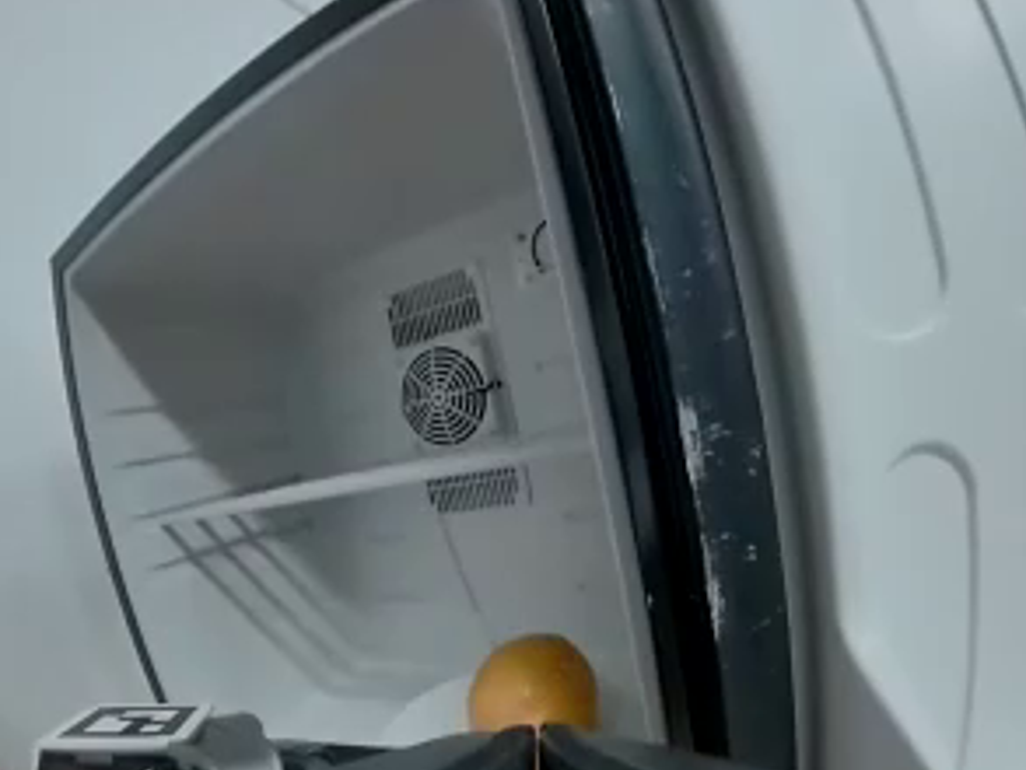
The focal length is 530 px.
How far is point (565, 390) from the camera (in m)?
0.370
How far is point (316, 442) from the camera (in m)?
0.456
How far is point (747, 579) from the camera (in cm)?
11.4
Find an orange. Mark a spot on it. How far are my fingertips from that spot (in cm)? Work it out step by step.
Where the fingertips would meet: at (516, 708), depth: about 10.7 cm
Orange: at (534, 687), depth: about 25.1 cm
Forward = object depth - fingertip depth = 25.1 - 10.7 = 14.4 cm
Right of the fingertips: about -0.1 cm
Down from the fingertips: about 6.1 cm
Straight-line distance = sqrt(forward^2 + right^2 + down^2) = sqrt(14.4^2 + (-0.1)^2 + 6.1^2) = 15.6 cm
